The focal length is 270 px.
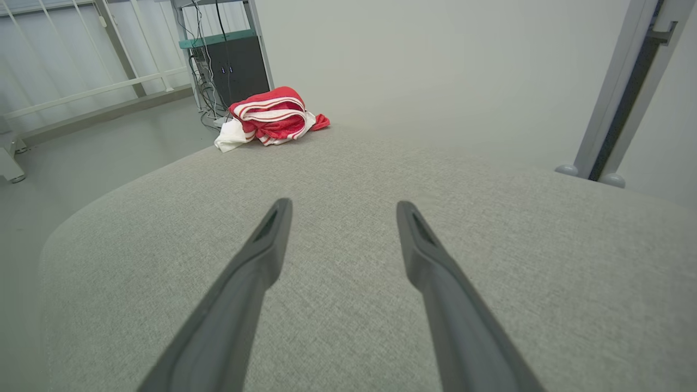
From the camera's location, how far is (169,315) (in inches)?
7.95

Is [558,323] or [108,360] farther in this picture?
[108,360]

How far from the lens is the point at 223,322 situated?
62 millimetres

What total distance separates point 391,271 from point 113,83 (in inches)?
127.21

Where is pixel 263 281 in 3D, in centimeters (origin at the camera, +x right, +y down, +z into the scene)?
(-2.5, 2.7, 8.0)

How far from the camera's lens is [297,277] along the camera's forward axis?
0.690 ft

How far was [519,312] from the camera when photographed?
0.168 meters

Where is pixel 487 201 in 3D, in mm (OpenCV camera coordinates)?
(142, 9, 268)

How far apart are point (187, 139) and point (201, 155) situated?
1641 millimetres

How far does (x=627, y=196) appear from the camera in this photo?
0.883 feet

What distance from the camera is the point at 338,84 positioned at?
848 millimetres

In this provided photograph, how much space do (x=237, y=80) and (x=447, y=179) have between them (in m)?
2.260

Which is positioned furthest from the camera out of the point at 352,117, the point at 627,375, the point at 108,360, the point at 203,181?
the point at 352,117

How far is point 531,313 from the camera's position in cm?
16.6

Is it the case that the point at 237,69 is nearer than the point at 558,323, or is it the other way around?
the point at 558,323

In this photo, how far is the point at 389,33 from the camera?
2.171ft

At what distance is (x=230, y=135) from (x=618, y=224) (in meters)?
0.534

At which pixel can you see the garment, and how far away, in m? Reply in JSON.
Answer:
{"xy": [269, 117], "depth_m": 0.441}
